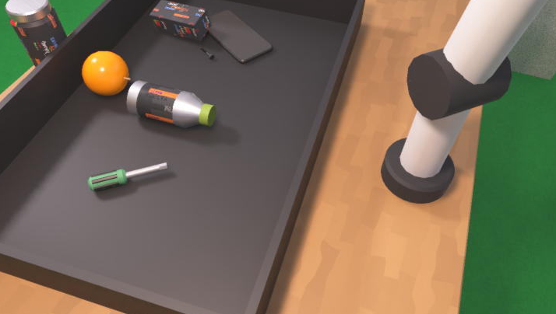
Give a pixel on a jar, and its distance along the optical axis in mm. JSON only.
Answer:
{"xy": [35, 24], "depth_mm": 600}

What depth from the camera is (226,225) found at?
1.726 feet

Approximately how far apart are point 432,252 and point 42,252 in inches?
18.05

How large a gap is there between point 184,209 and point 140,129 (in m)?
0.157

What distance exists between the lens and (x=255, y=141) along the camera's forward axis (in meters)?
0.611

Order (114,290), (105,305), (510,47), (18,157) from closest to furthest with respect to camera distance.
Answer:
1. (510,47)
2. (114,290)
3. (105,305)
4. (18,157)

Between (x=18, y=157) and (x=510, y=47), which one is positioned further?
(x=18, y=157)

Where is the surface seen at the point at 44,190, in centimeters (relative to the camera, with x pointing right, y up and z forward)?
(-30.0, -4.4, 55.5)

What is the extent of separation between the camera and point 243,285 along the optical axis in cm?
47.9

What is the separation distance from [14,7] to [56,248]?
0.341 metres

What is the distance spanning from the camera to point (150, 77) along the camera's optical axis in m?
0.692

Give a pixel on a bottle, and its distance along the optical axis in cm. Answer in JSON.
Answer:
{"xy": [168, 105], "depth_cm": 59.0}

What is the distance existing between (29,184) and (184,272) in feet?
0.815

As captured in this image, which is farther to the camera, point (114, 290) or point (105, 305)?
point (105, 305)

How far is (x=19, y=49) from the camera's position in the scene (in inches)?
83.41

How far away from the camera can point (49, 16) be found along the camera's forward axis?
611 mm

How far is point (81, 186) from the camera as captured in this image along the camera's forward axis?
55.9 cm

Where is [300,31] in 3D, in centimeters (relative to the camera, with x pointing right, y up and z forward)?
(4.0, 22.7, 77.3)

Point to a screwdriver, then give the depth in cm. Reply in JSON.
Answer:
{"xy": [120, 177], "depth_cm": 54.7}

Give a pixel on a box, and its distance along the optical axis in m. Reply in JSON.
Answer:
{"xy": [181, 19], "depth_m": 0.720}

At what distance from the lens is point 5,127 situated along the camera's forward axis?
1.836 ft
